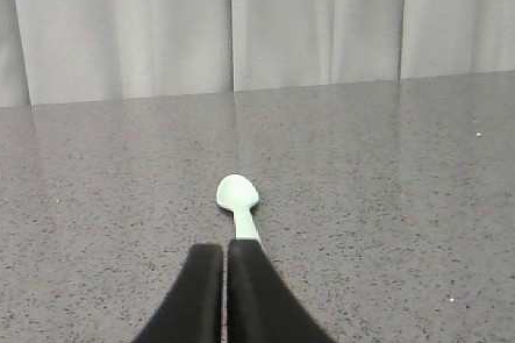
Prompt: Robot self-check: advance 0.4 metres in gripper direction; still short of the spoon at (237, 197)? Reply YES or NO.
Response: NO

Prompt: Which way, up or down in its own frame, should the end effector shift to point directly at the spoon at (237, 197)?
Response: down

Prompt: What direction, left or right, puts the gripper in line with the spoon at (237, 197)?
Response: right

